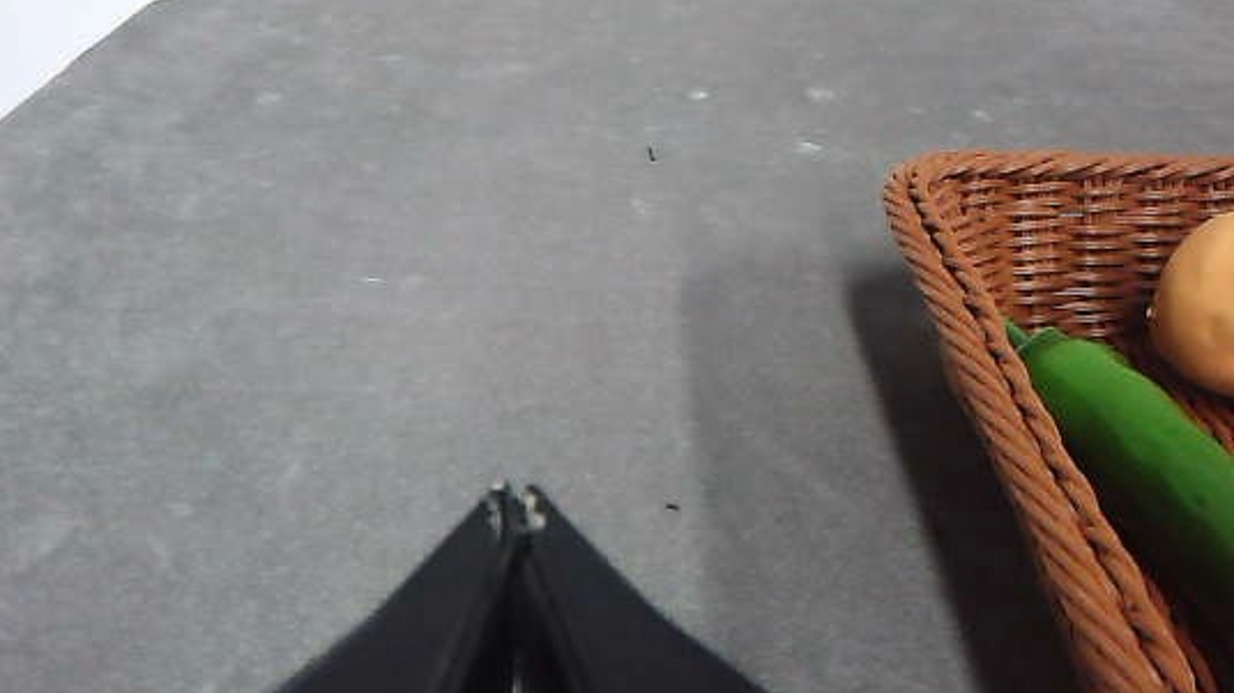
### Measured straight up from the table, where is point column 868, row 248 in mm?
about 0 millimetres

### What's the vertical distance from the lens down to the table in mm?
about 212 millimetres

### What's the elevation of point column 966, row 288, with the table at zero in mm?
about 61 millimetres

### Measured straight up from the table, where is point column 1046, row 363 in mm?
about 39 millimetres

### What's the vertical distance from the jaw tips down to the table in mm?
about 117 millimetres

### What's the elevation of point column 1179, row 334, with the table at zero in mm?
about 36 millimetres

